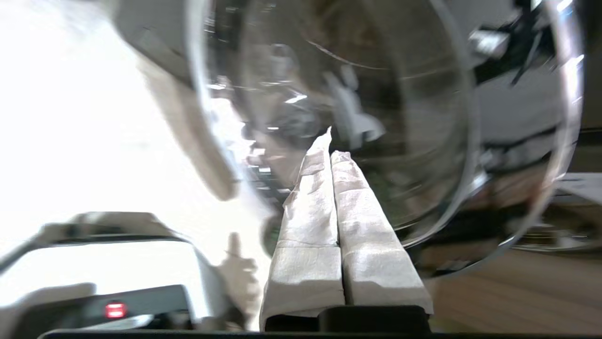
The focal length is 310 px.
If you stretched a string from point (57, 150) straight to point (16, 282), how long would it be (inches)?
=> 14 in
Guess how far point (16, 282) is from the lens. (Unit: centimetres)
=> 50 cm
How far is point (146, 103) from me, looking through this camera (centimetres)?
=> 88 cm
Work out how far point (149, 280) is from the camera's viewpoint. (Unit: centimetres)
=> 62 cm
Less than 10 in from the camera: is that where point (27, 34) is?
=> no
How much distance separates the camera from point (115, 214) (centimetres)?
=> 82 cm
